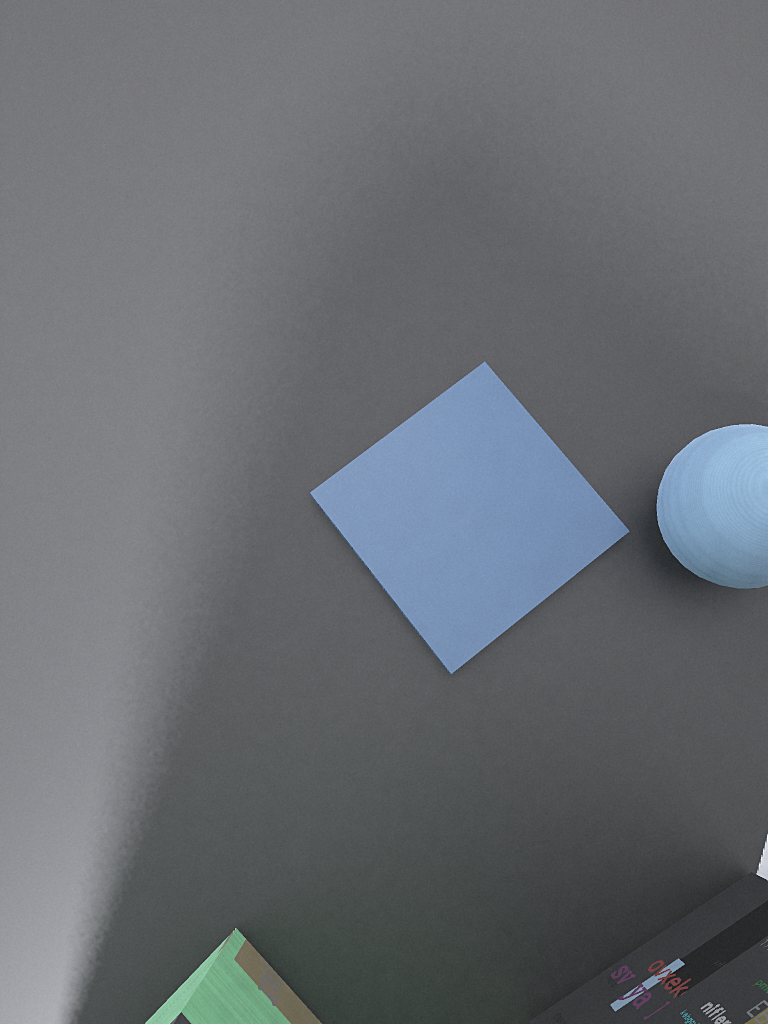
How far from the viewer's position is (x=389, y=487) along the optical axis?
20.4cm

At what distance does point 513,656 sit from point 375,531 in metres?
0.04

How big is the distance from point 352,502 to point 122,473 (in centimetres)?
5.8

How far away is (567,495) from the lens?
0.20 m

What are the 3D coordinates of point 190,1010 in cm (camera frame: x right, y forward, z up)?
(-3.2, 14.1, -8.2)

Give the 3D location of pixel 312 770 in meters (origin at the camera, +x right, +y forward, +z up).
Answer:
(-0.016, 0.195, -0.059)

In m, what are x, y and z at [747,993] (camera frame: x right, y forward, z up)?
(0.062, 0.145, -0.082)

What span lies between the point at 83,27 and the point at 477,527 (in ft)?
0.58

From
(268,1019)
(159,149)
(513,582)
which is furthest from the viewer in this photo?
(159,149)

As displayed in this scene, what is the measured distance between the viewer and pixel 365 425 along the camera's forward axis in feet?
0.69

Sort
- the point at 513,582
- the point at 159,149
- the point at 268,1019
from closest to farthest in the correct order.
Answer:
the point at 268,1019 < the point at 513,582 < the point at 159,149

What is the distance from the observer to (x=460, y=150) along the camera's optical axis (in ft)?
0.74

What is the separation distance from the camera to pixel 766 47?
0.763 feet

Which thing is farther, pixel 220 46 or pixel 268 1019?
pixel 220 46

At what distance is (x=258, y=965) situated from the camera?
180 mm

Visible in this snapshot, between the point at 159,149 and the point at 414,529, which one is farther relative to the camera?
the point at 159,149

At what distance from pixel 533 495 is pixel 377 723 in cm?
6.5

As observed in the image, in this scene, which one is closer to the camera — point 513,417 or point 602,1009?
point 602,1009

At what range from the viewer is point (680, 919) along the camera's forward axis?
0.19m

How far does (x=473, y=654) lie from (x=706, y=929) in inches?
2.87

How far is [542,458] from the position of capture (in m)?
0.20

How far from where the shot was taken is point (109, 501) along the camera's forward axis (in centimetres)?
20.8

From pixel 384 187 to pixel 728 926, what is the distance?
190 millimetres
